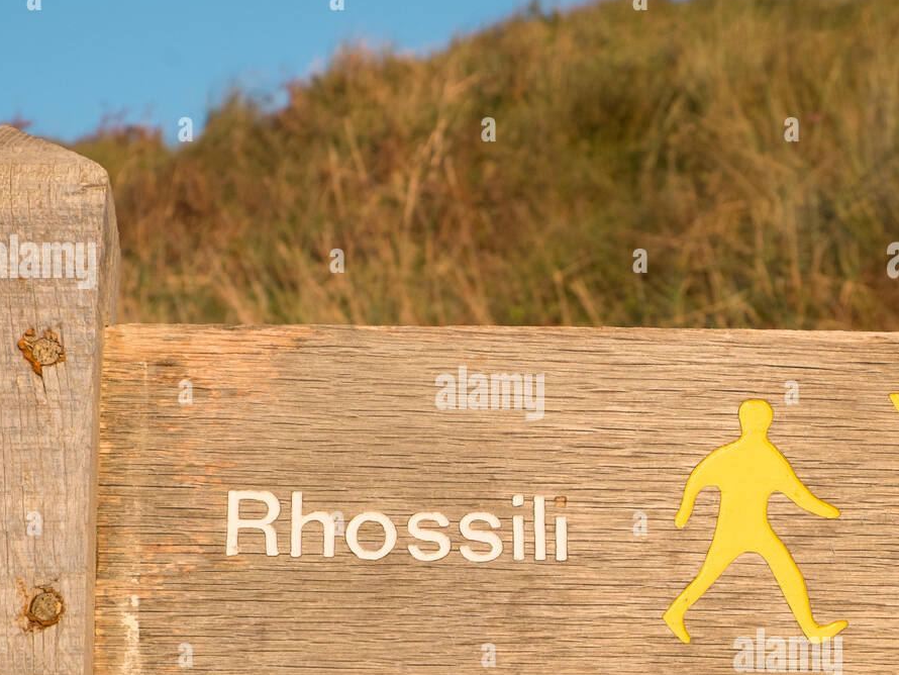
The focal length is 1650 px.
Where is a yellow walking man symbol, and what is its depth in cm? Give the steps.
Location: (751, 519)
Opposite edges: (744, 403), (808, 638)
Apparent size = √((808 − 744)² + (638 − 403)²) = 244 px
Physical size ≈ 11.8 cm
Distance from the camera = focal length × physical size ÷ apparent size = 1650 × 11.8 ÷ 244 = 79.8 cm
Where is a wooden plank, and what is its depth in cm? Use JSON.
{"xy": [607, 578], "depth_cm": 79.2}
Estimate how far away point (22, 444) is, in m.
0.746
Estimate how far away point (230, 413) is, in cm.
80.1
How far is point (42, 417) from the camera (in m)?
0.750
